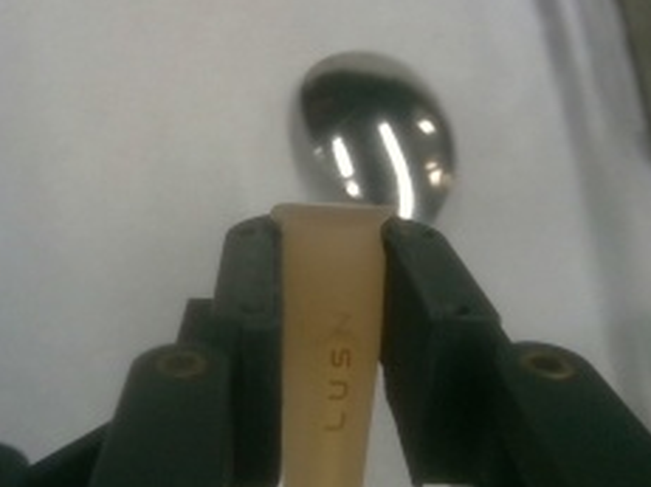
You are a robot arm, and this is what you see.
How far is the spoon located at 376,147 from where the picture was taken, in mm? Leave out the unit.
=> 164
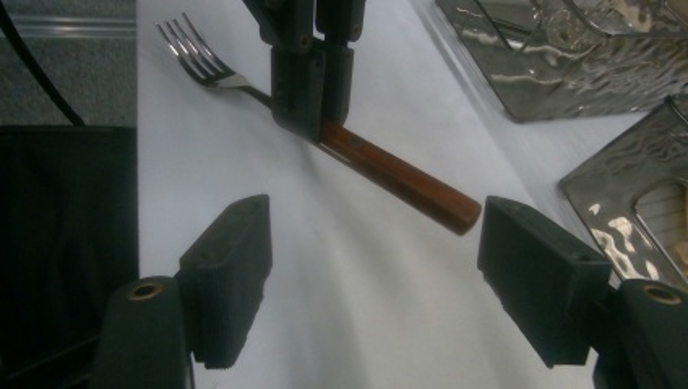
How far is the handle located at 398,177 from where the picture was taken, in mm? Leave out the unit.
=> 148
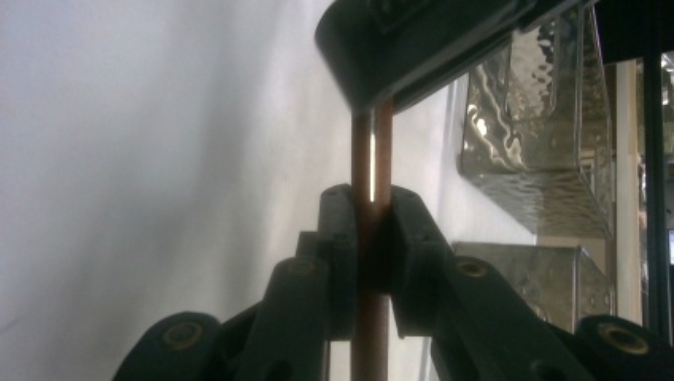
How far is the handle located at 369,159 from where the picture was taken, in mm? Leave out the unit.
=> 86
